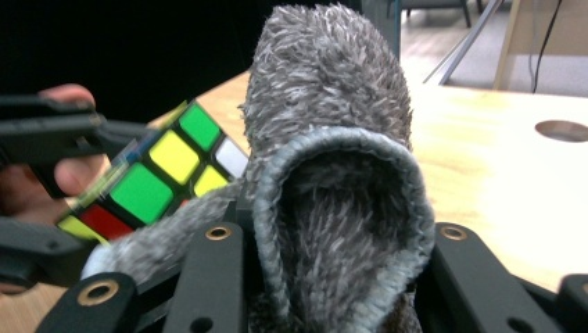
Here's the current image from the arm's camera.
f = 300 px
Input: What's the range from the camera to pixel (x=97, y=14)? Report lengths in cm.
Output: The distance from the camera to pixel (x=97, y=14) is 83 cm.
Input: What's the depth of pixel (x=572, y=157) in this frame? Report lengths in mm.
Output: Pixel (x=572, y=157) is at a depth of 283 mm.
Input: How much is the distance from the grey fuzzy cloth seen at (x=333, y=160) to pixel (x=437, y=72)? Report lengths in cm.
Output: The 3D distance between the grey fuzzy cloth seen at (x=333, y=160) and pixel (x=437, y=72) comes to 211 cm.
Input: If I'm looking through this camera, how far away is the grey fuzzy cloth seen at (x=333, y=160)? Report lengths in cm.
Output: From the viewpoint of this photo, the grey fuzzy cloth seen at (x=333, y=160) is 7 cm away.
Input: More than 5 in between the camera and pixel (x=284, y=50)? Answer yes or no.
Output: No
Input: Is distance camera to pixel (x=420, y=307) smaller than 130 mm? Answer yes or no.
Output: Yes
